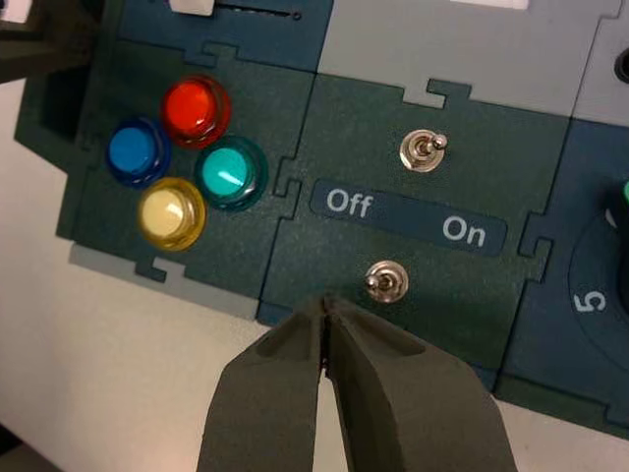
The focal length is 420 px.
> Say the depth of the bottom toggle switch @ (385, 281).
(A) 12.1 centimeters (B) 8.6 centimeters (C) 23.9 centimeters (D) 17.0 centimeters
(D) 17.0 centimeters
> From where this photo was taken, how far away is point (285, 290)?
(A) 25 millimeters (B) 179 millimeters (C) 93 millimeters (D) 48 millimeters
(B) 179 millimeters
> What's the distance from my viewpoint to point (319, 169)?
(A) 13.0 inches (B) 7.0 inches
(B) 7.0 inches
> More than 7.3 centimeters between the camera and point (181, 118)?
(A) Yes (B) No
(A) Yes
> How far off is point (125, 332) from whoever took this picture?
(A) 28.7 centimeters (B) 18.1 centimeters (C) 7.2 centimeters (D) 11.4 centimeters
(A) 28.7 centimeters
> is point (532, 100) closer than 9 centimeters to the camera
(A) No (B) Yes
(A) No
